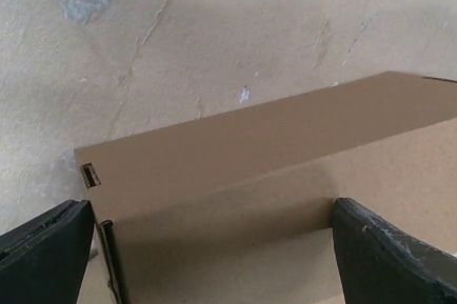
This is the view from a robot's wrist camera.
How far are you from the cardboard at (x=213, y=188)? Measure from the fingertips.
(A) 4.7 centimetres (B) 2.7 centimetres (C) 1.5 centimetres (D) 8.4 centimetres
C
